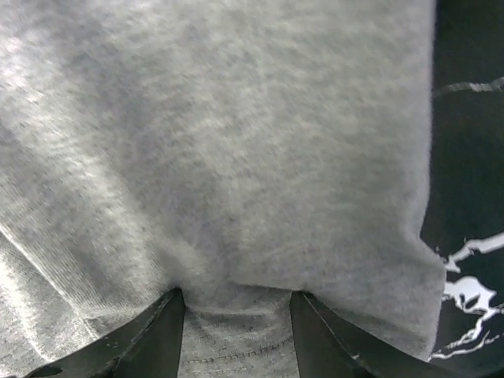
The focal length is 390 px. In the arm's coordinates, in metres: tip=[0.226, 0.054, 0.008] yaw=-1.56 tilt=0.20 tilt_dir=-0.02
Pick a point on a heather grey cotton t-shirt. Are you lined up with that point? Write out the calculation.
Heather grey cotton t-shirt: at (120, 152)
Where the gripper would land: (233, 294)
Offset right in the image ≈ -0.031 m
Offset up in the image ≈ 0.060 m
Image right, in the arm's axes = (cos(yaw), sin(yaw)) = (cos(-1.56), sin(-1.56)) = (0.011, -1.000)
Image up, in the arm's axes = (-sin(yaw), cos(yaw)) = (1.000, 0.011)
Move = offset right × image right + offset up × image up = -0.031 × (0.011, -1.000) + 0.060 × (1.000, 0.011) = (0.060, 0.032) m
New position = tip + move = (0.226, 0.054) + (0.060, 0.032) = (0.286, 0.086) m
Length of the move = √(0.060² + 0.032²) = 0.068 m
Lined up (within 0.02 m)? 0.068 ≥ 0.02, so no
